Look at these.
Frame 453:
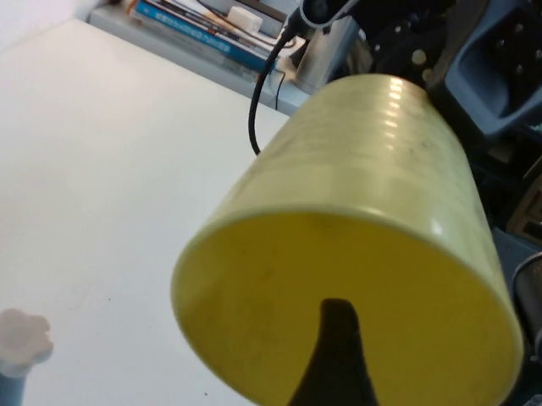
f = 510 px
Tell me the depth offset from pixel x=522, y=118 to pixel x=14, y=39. 64.2 centimetres.
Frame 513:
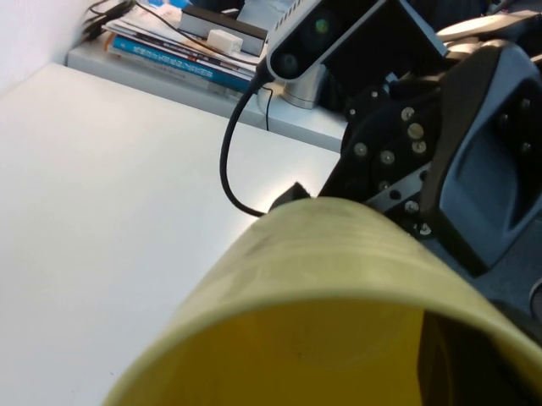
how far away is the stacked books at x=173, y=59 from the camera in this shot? 99.5 centimetres.
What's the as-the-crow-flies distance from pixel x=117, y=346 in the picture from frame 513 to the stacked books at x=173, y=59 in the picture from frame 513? 66.3 centimetres.
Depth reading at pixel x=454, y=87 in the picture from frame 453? 18.7 centimetres.
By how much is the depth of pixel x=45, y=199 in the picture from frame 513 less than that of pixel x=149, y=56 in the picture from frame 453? 46.3 centimetres.
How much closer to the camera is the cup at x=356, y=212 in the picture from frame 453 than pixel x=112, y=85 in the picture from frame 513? 96.3 centimetres.
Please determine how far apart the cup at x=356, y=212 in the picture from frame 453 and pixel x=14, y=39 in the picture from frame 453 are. 90.6 centimetres.
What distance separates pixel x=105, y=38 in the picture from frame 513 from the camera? 111.5 centimetres.
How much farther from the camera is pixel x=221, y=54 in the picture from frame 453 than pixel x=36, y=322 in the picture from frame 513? 59.3 centimetres.
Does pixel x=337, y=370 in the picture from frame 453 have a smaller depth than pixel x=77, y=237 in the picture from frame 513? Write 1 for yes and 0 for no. 1
